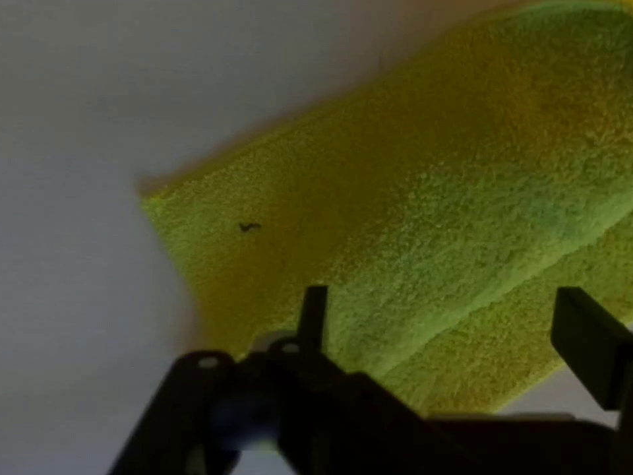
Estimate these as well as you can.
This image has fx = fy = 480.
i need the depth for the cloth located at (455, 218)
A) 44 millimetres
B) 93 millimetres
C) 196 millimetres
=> C)
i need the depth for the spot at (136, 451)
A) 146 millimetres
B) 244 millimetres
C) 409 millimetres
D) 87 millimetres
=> D)
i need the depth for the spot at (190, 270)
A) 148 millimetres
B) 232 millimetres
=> B)
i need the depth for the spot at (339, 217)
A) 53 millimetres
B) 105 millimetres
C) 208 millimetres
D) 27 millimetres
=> C)
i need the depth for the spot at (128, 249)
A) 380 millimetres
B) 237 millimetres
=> B)
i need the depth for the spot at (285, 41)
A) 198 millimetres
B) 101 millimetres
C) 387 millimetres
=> A)
